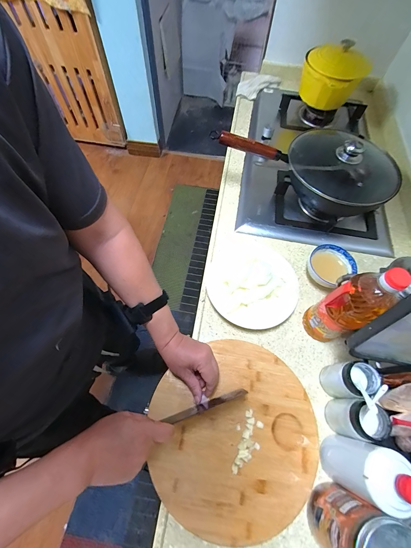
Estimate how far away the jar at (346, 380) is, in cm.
47.6
